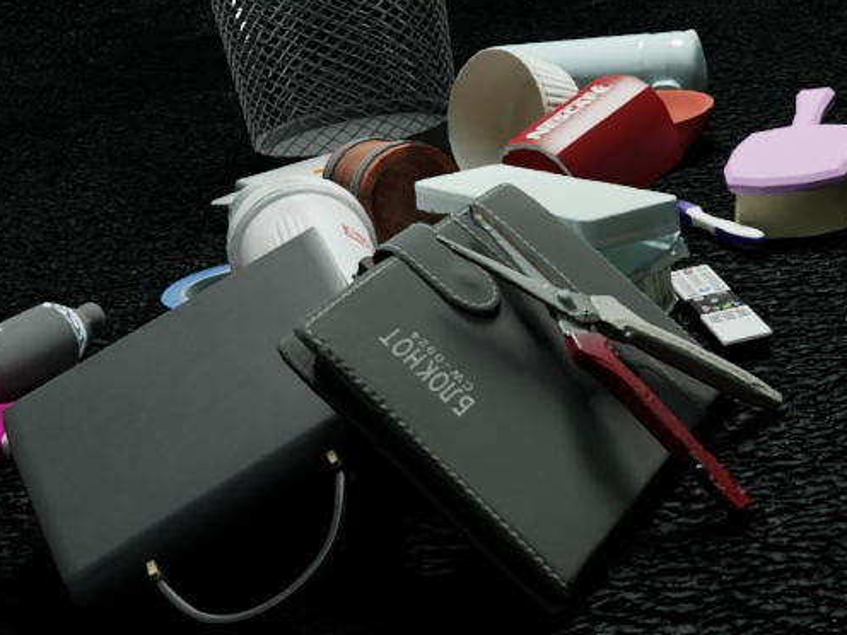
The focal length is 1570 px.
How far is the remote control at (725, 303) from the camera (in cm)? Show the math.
Edge pixels: (677, 269), (752, 342)
Real span across the line of sight ≈ 6.0 cm
Apparent span = √((752 - 677)² + (342 - 269)²) = 105 px
Depth = focal length × real span / apparent span = 1570 × 6.0 / 105 = 89.7 cm
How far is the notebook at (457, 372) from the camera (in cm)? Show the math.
Edge pixels: (380, 253), (643, 497)
Real span across the line of sight ≈ 16.6 cm
Apparent span = √((643 - 380)² + (497 - 253)²) = 359 px
Depth = focal length × real span / apparent span = 1570 × 16.6 / 359 = 72.6 cm
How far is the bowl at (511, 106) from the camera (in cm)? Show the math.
Edge pixels: (455, 162), (560, 67)
Real span across the line of sight ≈ 11.2 cm
Apparent span = √((560 - 455)² + (162 - 67)²) = 142 px
Depth = focal length × real span / apparent span = 1570 × 11.2 / 142 = 123.8 cm
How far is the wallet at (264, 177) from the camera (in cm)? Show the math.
Edge pixels: (213, 200), (328, 160)
Real span across the line of sight ≈ 9.8 cm
Apparent span = √((328 - 213)² + (200 - 160)²) = 122 px
Depth = focal length × real span / apparent span = 1570 × 9.8 / 122 = 126.1 cm
